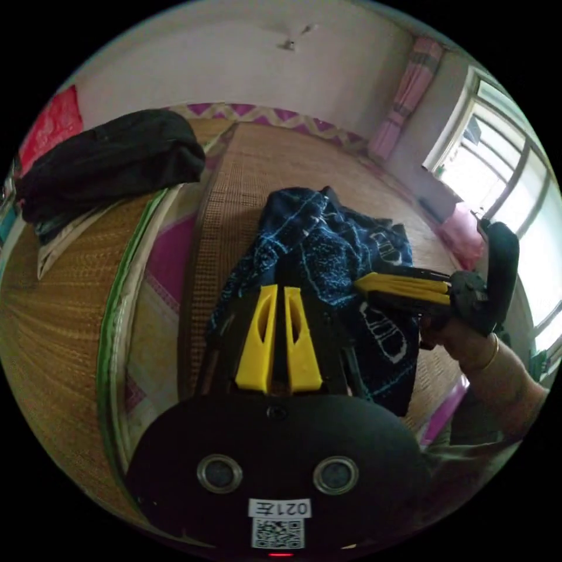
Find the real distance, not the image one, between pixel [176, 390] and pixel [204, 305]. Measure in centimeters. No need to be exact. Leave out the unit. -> 12
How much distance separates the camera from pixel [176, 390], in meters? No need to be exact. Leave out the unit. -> 0.16
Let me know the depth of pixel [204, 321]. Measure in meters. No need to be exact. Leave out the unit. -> 0.20
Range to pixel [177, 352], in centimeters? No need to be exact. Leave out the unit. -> 18
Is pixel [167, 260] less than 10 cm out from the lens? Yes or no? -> no
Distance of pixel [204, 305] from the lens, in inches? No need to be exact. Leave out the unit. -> 8
